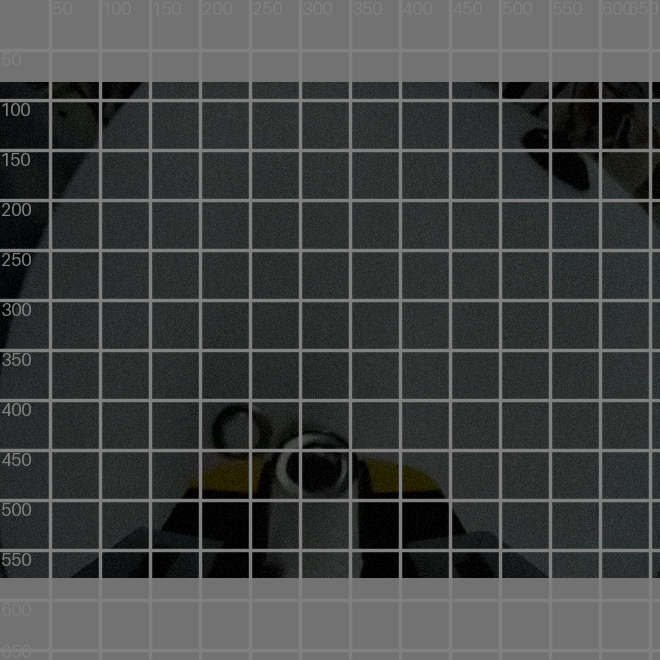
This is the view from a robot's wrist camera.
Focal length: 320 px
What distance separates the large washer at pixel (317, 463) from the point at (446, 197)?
21 centimetres

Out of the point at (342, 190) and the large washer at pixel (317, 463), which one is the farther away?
the point at (342, 190)

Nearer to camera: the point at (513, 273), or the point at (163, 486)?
the point at (163, 486)

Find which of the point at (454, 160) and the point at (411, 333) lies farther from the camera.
the point at (454, 160)

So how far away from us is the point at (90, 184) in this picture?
18 centimetres

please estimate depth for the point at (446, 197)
23 centimetres

